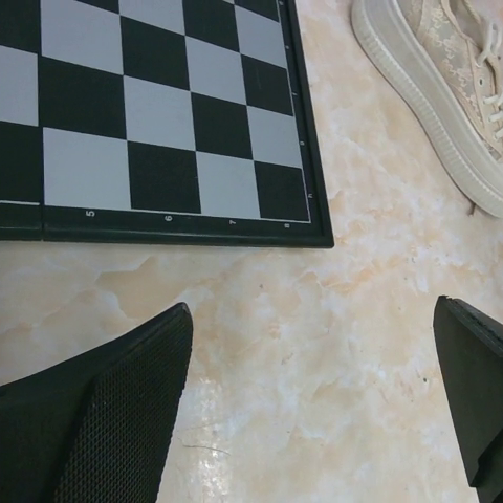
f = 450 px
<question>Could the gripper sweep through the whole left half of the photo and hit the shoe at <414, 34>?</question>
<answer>no</answer>
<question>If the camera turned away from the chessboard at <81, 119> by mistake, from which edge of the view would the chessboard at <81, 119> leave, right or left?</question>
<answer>left</answer>
